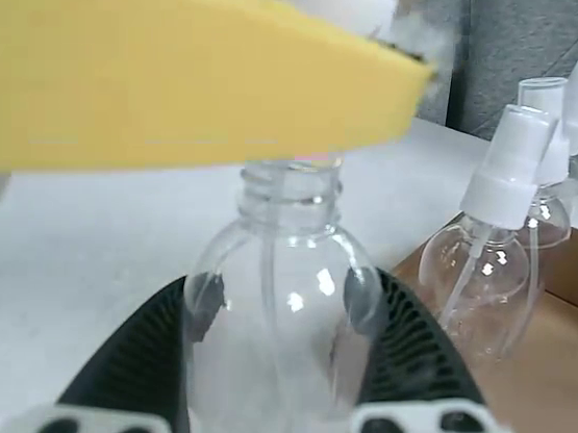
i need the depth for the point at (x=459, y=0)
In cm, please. About 44.5cm.
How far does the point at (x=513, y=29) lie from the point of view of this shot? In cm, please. About 41.7cm.
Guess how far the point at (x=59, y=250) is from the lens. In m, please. About 0.334m.
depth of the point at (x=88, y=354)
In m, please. About 0.261m.
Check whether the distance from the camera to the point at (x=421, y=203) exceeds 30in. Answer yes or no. No.
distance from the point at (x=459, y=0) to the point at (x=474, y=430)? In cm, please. About 46.1cm.
